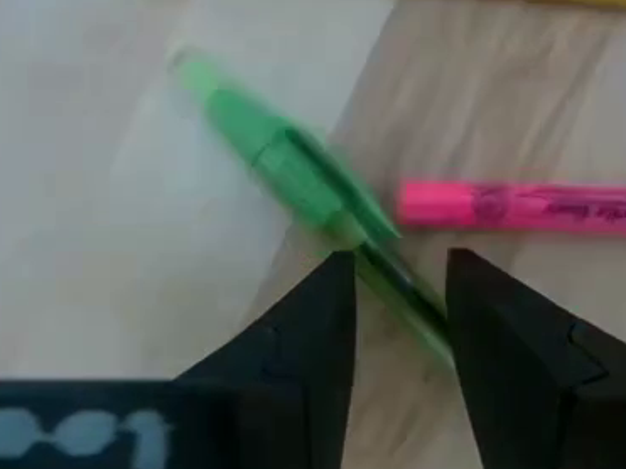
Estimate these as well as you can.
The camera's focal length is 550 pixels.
To move the view from the green pen at [289, 174] over to the pink highlighter at [623, 213], should the frame pan right or left?
Answer:
Right
Trimming the picture from its left side, which would disappear sooner: the pink highlighter at [623, 213] or the green pen at [289, 174]?
Answer:
The green pen
